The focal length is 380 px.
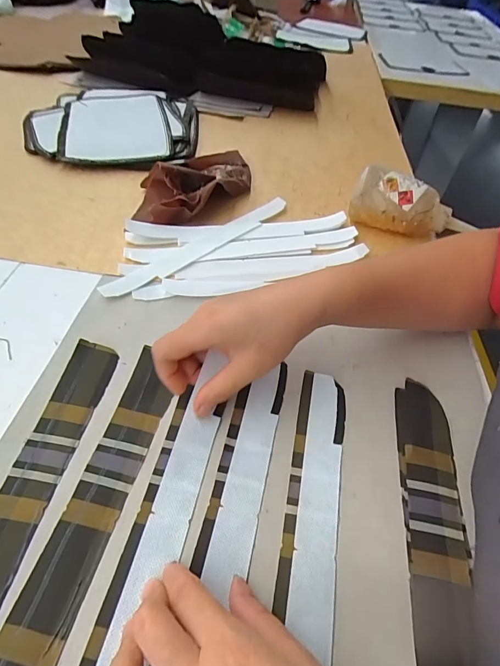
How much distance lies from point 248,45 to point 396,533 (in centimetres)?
86.0

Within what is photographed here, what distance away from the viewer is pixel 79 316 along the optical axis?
351 millimetres

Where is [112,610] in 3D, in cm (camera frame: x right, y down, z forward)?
(-7.7, 15.5, 21.6)

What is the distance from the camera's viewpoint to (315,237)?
1.487 ft

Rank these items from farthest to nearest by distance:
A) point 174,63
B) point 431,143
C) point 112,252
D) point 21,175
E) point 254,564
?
1. point 431,143
2. point 174,63
3. point 21,175
4. point 112,252
5. point 254,564

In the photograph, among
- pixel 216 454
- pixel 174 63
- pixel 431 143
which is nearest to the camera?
pixel 216 454

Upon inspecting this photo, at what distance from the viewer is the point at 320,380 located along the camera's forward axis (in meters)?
0.32

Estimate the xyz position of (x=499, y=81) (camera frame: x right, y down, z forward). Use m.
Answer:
(0.657, -0.663, 1.006)

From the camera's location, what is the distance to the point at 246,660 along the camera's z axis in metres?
0.16

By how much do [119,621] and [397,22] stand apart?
1691mm

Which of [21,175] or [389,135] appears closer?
[21,175]

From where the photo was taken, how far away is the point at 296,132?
0.66 m

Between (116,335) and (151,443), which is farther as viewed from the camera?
(116,335)

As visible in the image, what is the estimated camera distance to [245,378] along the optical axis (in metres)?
0.27

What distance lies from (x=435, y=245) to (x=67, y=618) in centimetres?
36.2

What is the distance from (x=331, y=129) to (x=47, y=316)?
0.58 m

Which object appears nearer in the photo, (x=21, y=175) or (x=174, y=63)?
(x=21, y=175)

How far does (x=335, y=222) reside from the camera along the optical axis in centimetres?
46.6

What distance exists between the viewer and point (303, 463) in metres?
0.28

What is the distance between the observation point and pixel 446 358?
1.151 ft

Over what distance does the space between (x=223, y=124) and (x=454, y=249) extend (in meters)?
0.51

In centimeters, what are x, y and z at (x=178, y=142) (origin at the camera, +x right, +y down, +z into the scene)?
(-10.5, -27.9, 56.5)
